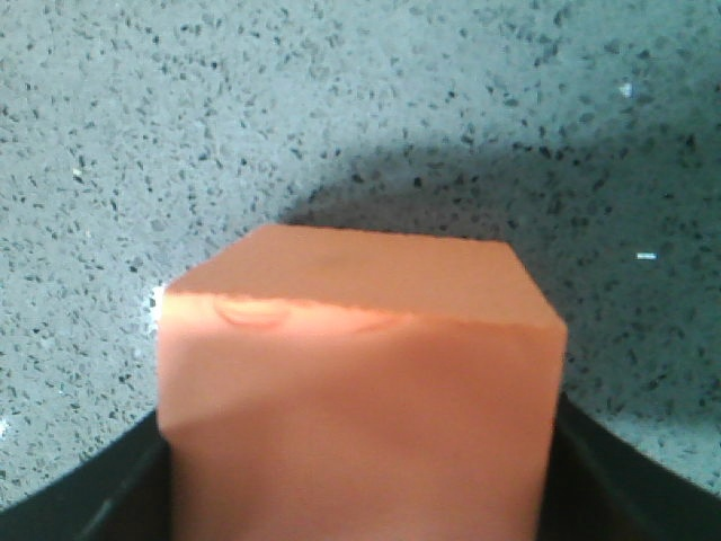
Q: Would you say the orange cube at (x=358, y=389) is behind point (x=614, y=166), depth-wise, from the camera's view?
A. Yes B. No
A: B.
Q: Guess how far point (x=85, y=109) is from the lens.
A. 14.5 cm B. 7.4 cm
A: A.
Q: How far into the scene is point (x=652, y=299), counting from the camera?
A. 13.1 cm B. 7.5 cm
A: A.
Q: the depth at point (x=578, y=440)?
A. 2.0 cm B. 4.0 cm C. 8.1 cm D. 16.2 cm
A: C.
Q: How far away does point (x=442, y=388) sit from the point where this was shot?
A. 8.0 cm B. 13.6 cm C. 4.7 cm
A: A.
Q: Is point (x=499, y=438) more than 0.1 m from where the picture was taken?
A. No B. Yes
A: A.
